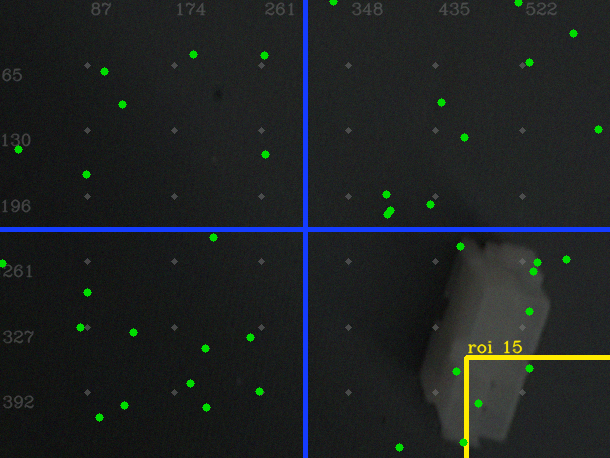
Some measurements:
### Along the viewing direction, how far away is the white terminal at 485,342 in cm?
Approx. 19.7 cm

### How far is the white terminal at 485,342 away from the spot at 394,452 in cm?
Approx. 3.3 cm

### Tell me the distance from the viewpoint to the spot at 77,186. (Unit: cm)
Approx. 21.1 cm

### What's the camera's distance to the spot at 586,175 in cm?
Approx. 21.0 cm

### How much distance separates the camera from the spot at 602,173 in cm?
Approx. 21.0 cm

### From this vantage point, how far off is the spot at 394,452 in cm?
Approx. 22.1 cm

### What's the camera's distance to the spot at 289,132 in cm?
Approx. 20.9 cm

